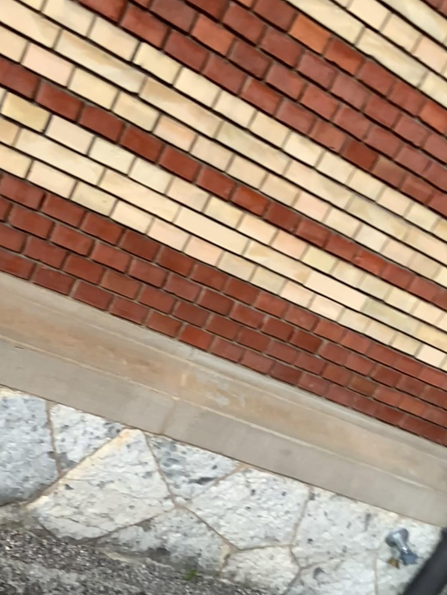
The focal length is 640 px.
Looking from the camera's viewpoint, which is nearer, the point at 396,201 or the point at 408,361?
the point at 396,201

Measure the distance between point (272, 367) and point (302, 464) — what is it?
398mm

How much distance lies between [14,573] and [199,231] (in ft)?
4.07

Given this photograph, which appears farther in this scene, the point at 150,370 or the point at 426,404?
the point at 426,404

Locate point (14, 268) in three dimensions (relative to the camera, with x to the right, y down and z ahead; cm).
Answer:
(-63, -9, 196)

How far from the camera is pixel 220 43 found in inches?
72.2

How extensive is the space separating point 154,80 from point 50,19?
304 millimetres

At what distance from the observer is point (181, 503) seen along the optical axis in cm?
232

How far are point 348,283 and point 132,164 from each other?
33.1 inches

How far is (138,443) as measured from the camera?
7.13 ft

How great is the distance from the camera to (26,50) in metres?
1.74

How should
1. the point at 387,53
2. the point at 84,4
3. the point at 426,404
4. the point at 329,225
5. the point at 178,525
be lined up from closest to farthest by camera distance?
the point at 84,4 → the point at 387,53 → the point at 329,225 → the point at 178,525 → the point at 426,404

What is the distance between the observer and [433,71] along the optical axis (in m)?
1.99

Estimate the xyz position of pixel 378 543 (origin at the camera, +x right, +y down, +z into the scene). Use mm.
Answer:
(641, 1021, 2595)

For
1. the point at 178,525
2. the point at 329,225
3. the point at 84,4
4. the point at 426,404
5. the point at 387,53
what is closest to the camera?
the point at 84,4

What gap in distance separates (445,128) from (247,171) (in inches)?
26.4

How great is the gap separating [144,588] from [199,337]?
0.92m

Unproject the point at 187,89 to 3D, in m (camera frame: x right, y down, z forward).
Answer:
(-0.10, -0.60, 1.86)

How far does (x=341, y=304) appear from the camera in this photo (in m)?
2.25

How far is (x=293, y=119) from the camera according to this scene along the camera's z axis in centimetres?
196

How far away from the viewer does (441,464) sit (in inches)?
101

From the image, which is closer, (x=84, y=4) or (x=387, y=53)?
(x=84, y=4)

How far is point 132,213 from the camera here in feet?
6.47
